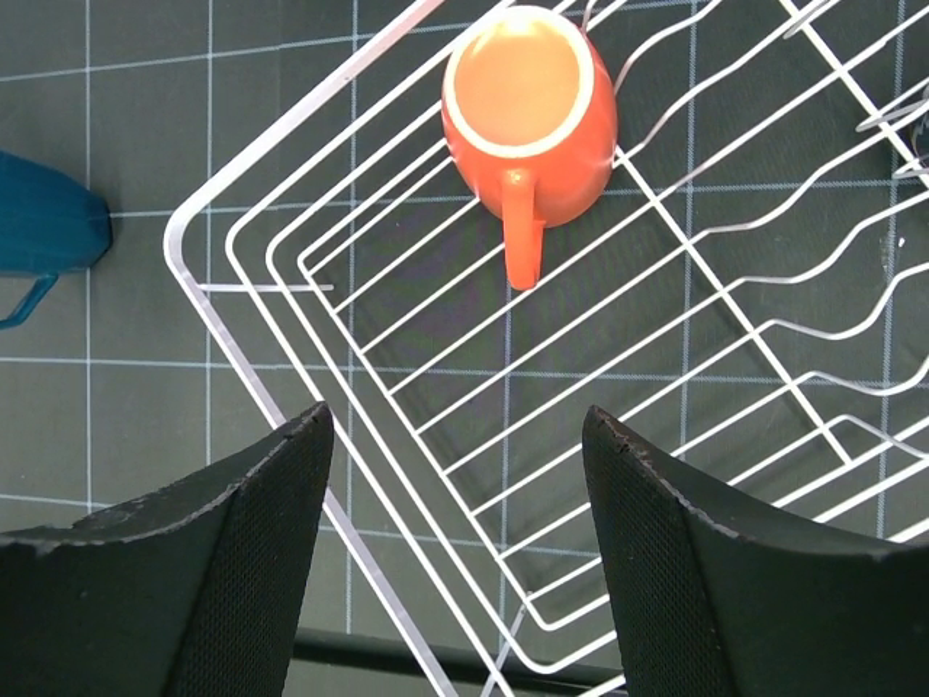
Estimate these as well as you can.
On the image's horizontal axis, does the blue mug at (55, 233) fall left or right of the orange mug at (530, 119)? left
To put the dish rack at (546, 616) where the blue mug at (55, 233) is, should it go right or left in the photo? left
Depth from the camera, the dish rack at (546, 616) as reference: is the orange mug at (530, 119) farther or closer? closer
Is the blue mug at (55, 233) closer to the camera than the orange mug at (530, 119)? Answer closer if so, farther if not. farther
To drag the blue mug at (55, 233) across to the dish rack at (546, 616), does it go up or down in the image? down
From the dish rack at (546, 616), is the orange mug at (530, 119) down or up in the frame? up
